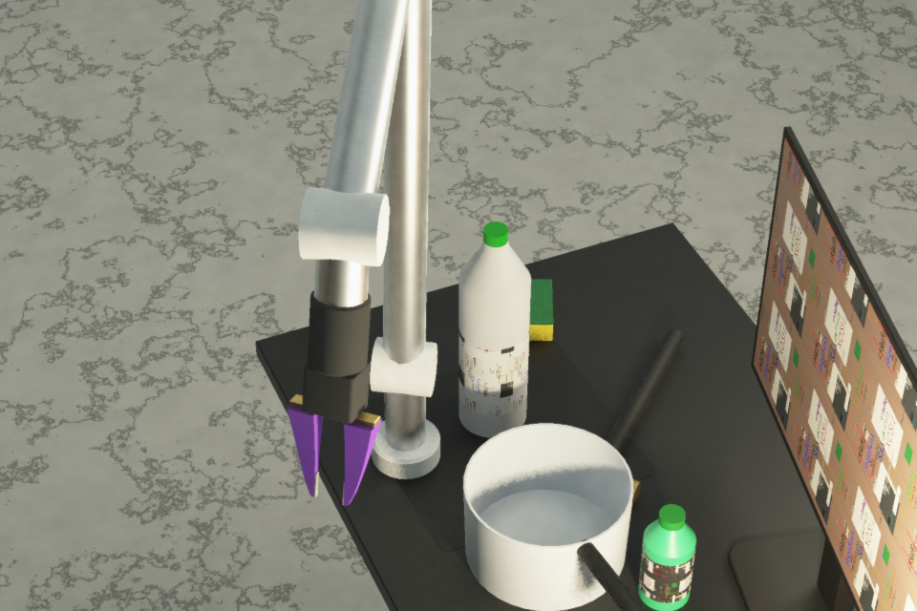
[request] Need depth of the bottle @ (494, 336) from the camera. (Unit: m)
[reply] 2.41 meters.
[request] Order the pot @ (548, 509) and the spot at pixel (330, 517) by distance to the camera: which is closest?
[reply] The pot @ (548, 509).
[request] Which is the more distant of the spot at pixel (842, 545) and the spot at pixel (504, 10)?
[reply] The spot at pixel (504, 10).
[request] How far do you reckon the bottle @ (494, 336) is from the pot @ (548, 509)? (Unit: m)
[reply] 0.23 meters.
[request] Using depth, how far is the spot at pixel (781, 577) from the spot at pixel (523, 575)? (Unit: m)
[reply] 0.32 meters.
[request] What depth would a depth sensor at the camera report for the spot at pixel (781, 577)? (Unit: m)
[reply] 2.34 meters.
[request] Depth of the spot at pixel (801, 595) from the viewer? (Unit: m)
[reply] 2.32 meters.
